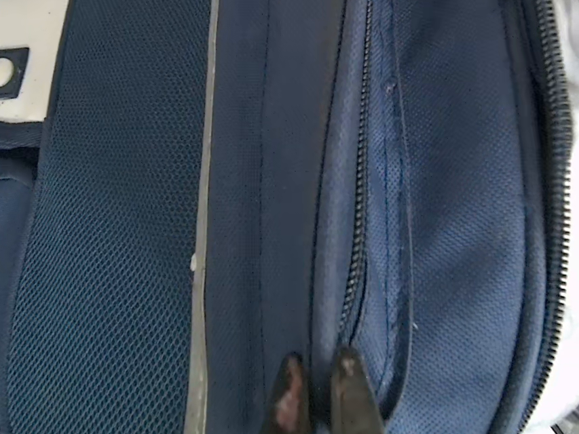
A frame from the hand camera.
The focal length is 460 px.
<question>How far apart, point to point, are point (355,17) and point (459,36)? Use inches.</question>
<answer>~1.3 in</answer>
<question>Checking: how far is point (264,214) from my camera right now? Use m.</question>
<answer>~0.102 m</answer>
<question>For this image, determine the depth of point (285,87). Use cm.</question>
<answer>~10.0 cm</answer>
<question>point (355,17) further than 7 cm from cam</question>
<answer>yes</answer>
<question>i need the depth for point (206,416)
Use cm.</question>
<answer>~11.6 cm</answer>
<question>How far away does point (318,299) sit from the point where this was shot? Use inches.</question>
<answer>~3.5 in</answer>
